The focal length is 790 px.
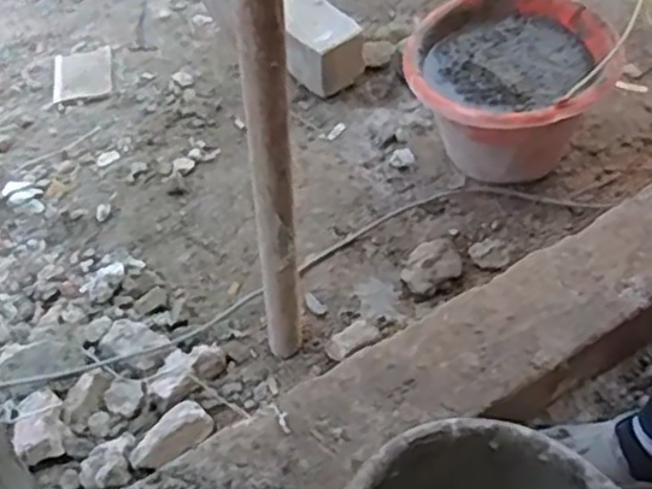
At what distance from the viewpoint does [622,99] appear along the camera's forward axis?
52.70 inches

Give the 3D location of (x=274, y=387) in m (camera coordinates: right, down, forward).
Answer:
(-0.064, 0.176, 0.973)

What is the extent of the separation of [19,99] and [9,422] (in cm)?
64.7

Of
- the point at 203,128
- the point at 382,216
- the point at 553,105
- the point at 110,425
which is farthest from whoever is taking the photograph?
the point at 203,128

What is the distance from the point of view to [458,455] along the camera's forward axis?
2.473 ft

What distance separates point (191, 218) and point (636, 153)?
27.48 inches

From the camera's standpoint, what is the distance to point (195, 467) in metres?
0.803

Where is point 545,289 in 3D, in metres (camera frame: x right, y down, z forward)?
(0.259, 0.053, 0.934)

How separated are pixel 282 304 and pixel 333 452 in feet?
0.599

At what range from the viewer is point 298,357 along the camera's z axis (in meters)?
0.998

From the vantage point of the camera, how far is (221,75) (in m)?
1.378

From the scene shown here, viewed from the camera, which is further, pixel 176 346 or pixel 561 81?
pixel 561 81

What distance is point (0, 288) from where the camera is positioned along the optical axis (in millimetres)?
1086

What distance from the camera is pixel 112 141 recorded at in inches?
50.24

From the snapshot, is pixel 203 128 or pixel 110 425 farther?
pixel 203 128

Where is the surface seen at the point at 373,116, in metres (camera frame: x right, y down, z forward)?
(0.079, -0.217, 1.330)

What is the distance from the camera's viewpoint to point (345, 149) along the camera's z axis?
127.1 centimetres

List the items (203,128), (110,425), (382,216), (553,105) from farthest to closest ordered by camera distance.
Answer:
(203,128) → (382,216) → (553,105) → (110,425)

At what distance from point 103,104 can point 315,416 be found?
74.9cm

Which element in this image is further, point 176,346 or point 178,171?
point 178,171

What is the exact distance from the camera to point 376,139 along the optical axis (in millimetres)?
1288

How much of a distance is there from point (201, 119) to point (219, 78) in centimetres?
10.2

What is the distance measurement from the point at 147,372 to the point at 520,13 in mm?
742
